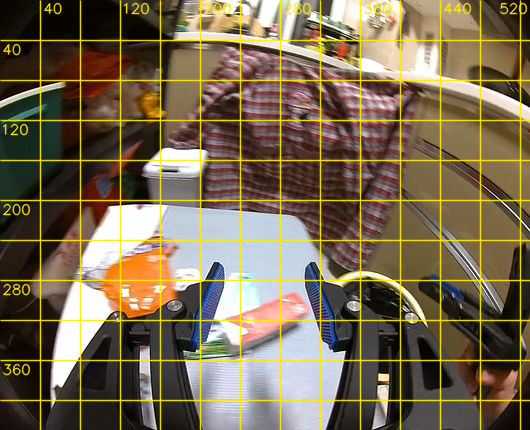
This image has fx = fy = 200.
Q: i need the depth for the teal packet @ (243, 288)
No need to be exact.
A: Around 30 centimeters.
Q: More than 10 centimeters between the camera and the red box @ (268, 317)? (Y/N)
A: Y.
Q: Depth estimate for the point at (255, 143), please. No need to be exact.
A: Around 78 centimeters.
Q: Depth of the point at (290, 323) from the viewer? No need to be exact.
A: Around 25 centimeters.
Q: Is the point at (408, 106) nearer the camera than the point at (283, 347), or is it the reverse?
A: The point at (283, 347).
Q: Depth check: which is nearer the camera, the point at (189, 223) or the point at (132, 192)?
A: The point at (189, 223).
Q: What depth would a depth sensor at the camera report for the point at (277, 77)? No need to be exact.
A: Around 66 centimeters.
